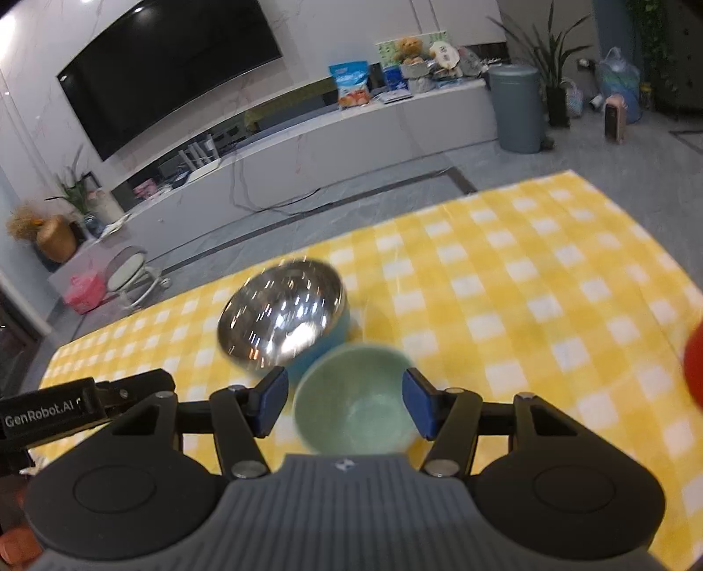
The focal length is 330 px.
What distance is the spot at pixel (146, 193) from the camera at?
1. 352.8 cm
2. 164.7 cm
2
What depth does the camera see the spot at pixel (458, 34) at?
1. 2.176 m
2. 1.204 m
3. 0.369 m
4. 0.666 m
2
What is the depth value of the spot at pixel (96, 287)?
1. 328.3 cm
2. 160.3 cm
2
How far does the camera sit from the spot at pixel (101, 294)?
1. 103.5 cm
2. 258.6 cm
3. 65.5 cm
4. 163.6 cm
4
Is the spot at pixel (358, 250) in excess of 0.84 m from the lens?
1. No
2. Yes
1
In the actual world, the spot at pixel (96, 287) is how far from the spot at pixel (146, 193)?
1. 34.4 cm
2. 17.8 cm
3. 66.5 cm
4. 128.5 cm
3
